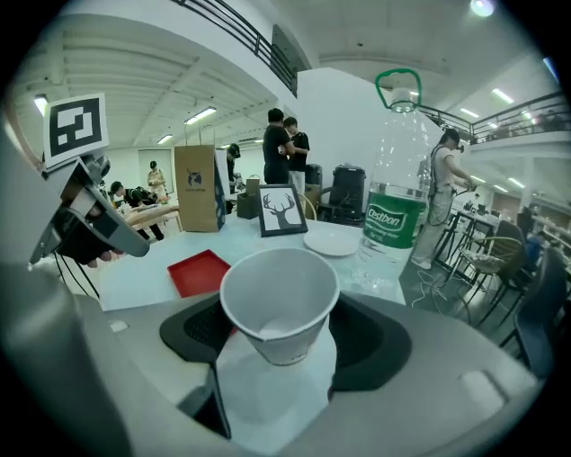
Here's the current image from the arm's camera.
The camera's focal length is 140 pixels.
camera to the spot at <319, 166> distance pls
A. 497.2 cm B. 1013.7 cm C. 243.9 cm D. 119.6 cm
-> C
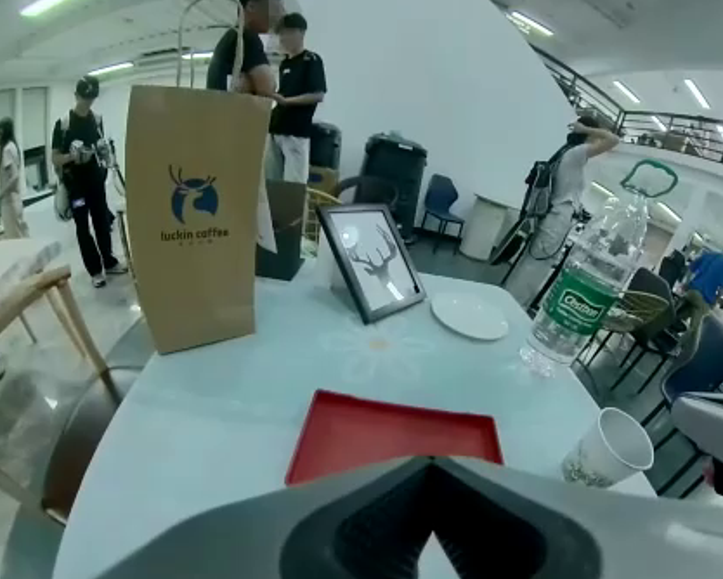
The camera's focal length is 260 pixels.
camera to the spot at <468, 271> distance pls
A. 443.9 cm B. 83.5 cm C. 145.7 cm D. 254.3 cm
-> D
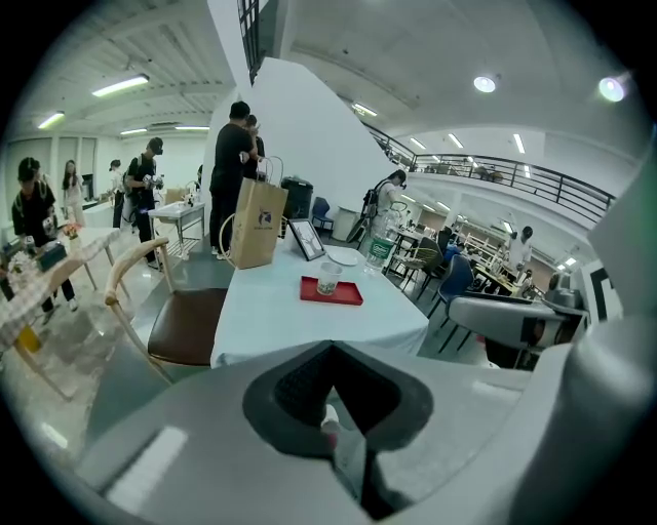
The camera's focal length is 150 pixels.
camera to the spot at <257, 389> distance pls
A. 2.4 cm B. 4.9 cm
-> B
